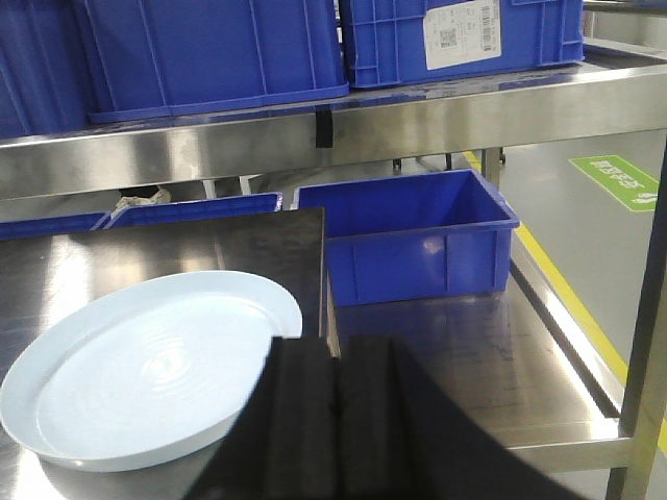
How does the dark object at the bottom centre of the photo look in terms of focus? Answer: It looks dark and blurry, with soft edges.
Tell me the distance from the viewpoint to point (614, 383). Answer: 83.4cm.
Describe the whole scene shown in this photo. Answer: A metal workstation holds a pale, oval dish or tray on its surface, with blue plastic bins around and behind it. More blue bins stand on a raised metal shelf or conveyor at the back. The floor to the right is grey, with a yellow line and a green marking.
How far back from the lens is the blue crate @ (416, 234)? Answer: 106.2cm.
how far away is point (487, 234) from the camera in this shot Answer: 106.8cm.
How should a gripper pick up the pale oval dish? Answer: Grasp its rim and keep it level.
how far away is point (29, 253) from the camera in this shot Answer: 56.1cm.
